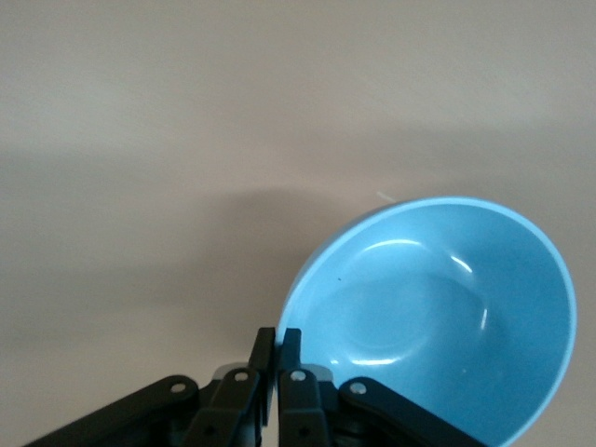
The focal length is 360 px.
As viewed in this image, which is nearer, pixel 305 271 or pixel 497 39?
pixel 305 271

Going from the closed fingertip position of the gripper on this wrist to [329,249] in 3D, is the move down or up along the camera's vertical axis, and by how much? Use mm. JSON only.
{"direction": "up", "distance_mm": 53}

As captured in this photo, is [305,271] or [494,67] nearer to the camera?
[305,271]

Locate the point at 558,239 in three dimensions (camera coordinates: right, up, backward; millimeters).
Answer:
(208, -10, -290)

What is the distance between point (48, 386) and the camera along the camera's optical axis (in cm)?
28.5

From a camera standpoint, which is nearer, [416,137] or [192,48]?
[192,48]

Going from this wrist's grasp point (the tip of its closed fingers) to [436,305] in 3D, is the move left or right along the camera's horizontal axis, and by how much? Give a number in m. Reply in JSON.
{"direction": "right", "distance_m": 0.082}

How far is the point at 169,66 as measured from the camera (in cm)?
23.6

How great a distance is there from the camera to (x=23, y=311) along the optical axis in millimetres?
268

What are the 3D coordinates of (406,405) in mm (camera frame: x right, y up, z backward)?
(31, -52, -104)

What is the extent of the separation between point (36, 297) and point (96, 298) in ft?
0.140

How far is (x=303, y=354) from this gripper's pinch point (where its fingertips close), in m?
0.019

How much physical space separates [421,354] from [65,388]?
0.277 meters

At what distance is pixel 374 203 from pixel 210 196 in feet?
0.395

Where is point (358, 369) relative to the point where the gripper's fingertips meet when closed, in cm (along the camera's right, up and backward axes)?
(4.1, -1.3, -2.7)

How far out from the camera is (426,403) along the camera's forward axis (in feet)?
0.609

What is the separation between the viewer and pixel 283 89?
24.6cm

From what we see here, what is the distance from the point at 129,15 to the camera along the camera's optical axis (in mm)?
227

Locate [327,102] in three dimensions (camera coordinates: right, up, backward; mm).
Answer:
(18, 87, -250)

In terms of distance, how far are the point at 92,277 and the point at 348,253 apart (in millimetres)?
200

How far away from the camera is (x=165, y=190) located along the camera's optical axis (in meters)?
0.255

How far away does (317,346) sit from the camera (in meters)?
0.184

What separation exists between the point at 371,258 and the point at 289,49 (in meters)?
0.152

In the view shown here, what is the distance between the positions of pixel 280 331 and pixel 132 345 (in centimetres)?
19.0

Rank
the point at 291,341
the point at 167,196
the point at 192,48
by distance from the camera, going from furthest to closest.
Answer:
the point at 167,196
the point at 192,48
the point at 291,341

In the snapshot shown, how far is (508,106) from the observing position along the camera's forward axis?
26.2cm

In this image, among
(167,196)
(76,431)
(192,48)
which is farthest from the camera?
(167,196)
